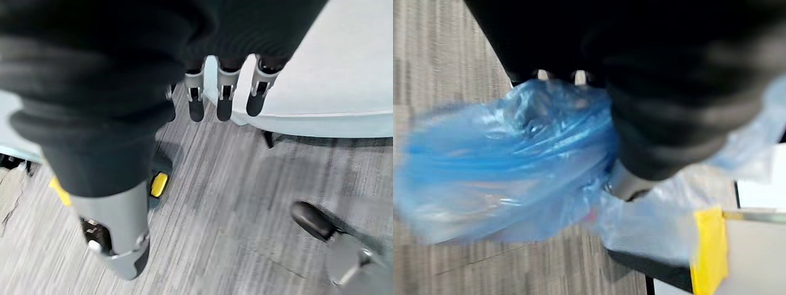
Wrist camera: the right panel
Input: What's the depth to point column 709, row 152?
Output: about 0.063 metres
Input: How far away does point column 429, row 54 sit from the point where this was shot?
Output: about 0.489 metres
Input: Let me know how far beyond point column 630, row 210 point column 497, row 274 sits along the viewing direction.
Output: about 0.405 metres
Input: Which has the larger depth value, point column 531, row 269 or point column 590, row 176?
Output: point column 531, row 269
Input: Range to point column 511, row 250?
Output: about 0.584 metres
Input: What is the Euclidean distance between point column 531, row 269 and point column 630, row 210?
Output: about 0.615 metres
Input: Say how far point column 511, row 250 is from point column 429, row 54.
Output: about 0.583 metres
